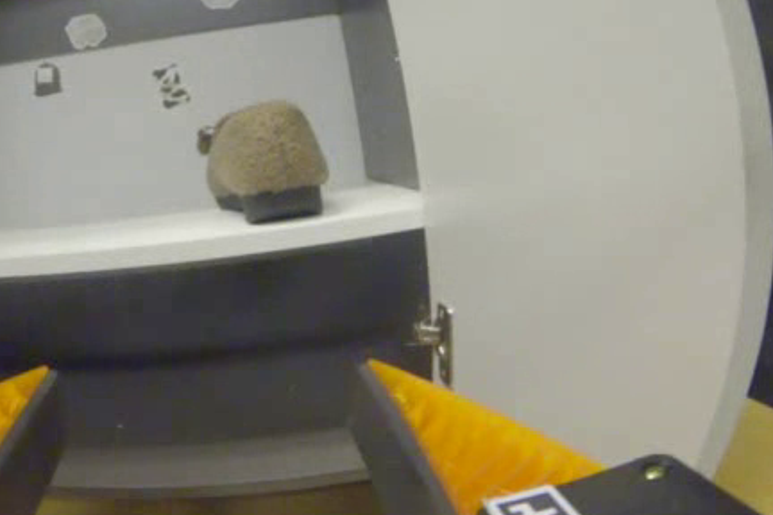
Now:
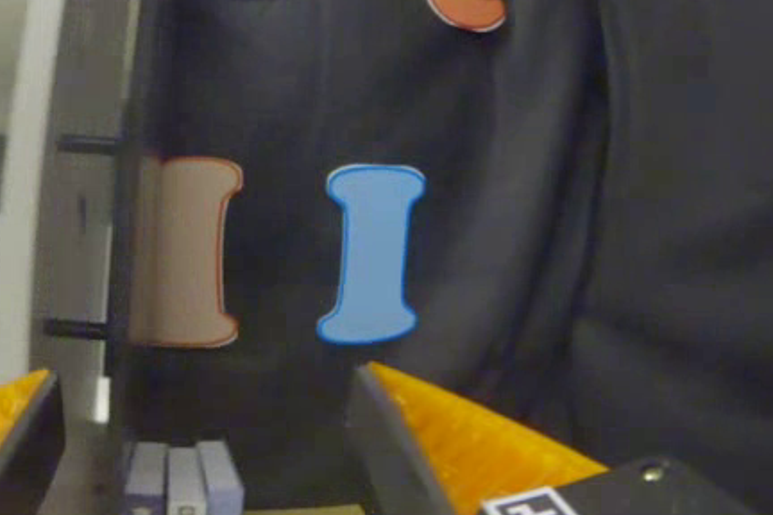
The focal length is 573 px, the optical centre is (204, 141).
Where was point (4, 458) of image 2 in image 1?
on the gripper
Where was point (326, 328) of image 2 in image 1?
hidden
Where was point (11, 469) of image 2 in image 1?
on the gripper
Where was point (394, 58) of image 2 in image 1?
out of view
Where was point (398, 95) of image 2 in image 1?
out of view
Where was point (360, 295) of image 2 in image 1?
hidden
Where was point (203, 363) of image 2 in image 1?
hidden
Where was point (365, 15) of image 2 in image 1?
out of view
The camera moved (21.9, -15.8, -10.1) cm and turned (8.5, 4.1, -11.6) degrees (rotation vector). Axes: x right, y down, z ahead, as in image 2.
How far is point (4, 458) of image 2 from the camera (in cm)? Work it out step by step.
Same point in image 1: it moves with the camera, so can't triangulate
Depth by eye ~ 9.6 cm
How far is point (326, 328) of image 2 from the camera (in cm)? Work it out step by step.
Same point in image 1: hidden, so can't triangulate
Depth by eye ~ 86.7 cm
